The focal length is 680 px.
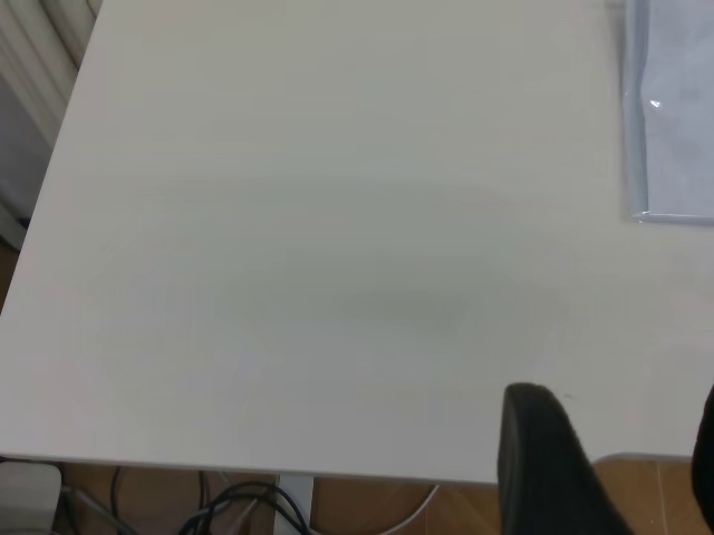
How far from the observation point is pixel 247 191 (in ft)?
1.829

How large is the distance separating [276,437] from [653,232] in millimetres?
321

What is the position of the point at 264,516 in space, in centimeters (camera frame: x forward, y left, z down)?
(139.5, 20.2, 49.0)

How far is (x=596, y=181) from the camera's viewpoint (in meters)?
0.549

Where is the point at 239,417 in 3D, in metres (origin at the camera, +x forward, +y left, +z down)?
(0.475, 0.087, 0.098)

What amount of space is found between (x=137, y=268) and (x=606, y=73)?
425mm

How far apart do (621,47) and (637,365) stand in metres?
0.296

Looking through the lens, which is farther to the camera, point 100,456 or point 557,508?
point 100,456

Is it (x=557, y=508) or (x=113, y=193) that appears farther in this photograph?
(x=113, y=193)

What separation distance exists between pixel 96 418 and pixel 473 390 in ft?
0.863

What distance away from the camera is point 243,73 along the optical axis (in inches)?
24.14

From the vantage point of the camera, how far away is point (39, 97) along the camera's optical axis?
3.609 feet

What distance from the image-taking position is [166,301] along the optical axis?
1.694 ft

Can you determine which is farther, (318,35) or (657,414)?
(318,35)

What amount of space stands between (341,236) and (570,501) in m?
0.455

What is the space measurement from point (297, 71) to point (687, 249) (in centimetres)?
35.6

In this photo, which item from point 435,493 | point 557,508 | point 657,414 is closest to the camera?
point 557,508

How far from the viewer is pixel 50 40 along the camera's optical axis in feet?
3.388

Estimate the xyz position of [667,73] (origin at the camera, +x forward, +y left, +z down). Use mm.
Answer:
(586, -257, -173)

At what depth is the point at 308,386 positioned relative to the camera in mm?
482

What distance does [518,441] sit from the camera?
0.102 m

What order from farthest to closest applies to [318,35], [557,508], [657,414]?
[318,35] → [657,414] → [557,508]

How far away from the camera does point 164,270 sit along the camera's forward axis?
52.8 centimetres
